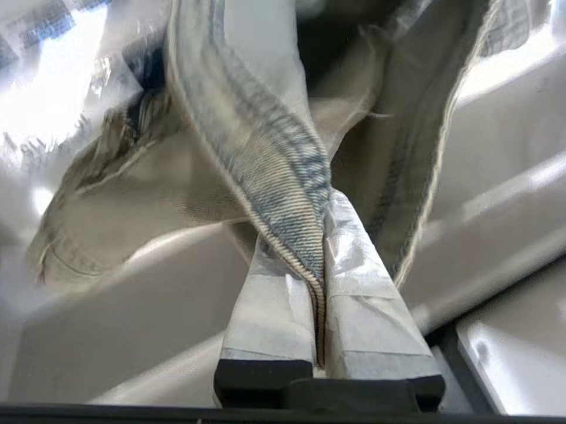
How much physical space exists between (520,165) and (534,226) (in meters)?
0.081

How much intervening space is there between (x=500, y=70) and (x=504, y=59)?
0.013m

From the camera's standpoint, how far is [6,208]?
358mm

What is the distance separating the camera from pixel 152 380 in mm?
329

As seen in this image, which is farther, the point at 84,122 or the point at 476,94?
the point at 476,94

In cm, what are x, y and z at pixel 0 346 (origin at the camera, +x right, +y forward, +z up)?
(-29.6, 39.0, -14.1)

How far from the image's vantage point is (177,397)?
12.32 inches

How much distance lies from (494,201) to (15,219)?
463 mm

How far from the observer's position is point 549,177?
0.372 meters

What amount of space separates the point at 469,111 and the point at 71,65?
0.432 meters

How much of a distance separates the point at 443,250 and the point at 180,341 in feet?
0.830

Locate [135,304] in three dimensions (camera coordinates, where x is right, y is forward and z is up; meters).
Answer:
(-0.153, 0.394, -0.096)

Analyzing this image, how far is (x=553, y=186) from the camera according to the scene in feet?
1.198

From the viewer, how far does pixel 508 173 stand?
1.272 feet

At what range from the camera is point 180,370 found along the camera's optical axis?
0.331 meters

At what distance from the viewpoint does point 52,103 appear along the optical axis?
0.310 m

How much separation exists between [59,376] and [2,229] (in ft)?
0.504

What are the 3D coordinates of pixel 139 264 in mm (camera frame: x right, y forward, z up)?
(-163, 432, -60)

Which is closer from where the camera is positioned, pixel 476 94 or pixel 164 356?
pixel 164 356

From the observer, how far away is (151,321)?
1.224 ft
